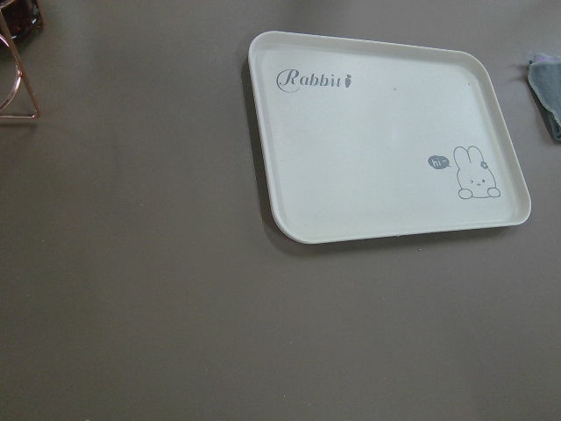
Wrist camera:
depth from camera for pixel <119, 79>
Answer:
About 35.4 cm
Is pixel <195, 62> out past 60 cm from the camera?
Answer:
No
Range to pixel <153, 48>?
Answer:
About 37.4 cm
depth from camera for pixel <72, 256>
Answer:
About 30.0 cm
